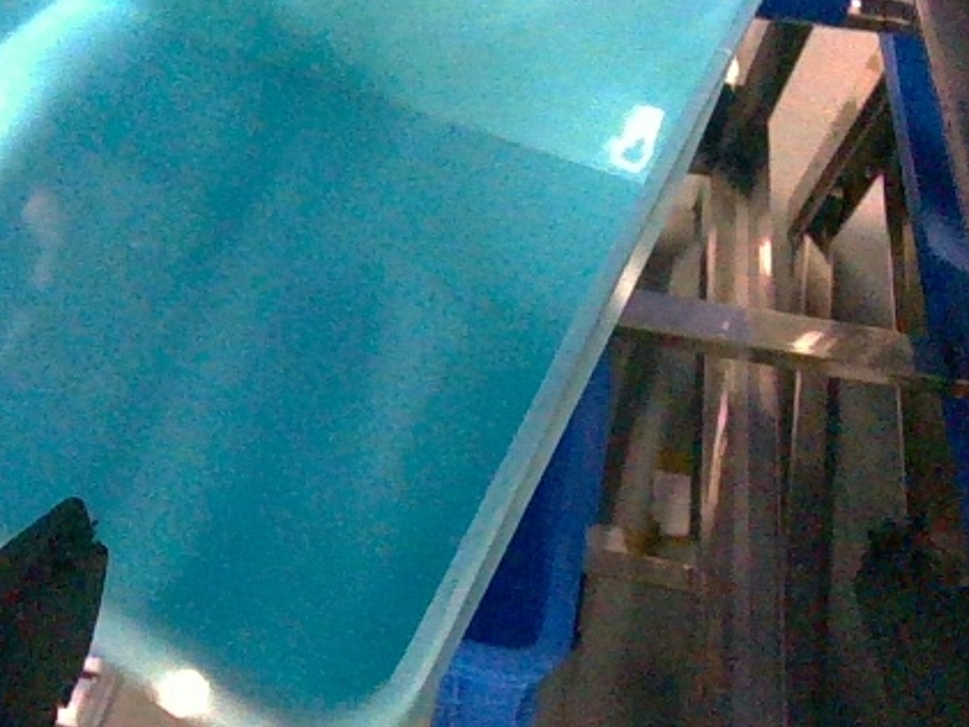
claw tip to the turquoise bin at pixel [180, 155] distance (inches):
11.9
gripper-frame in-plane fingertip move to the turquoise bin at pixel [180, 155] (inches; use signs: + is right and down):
[-4.0, 2.3]
